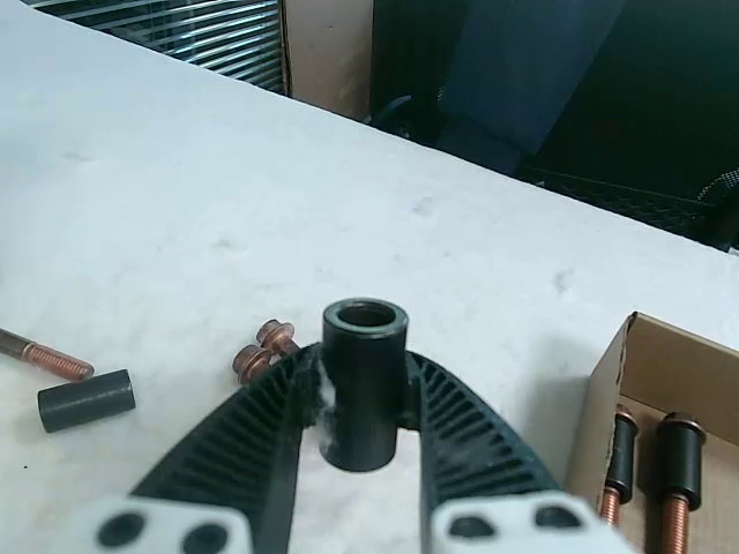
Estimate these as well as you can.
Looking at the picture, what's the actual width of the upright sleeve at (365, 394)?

About 22mm.

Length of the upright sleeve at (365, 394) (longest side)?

About 43mm.

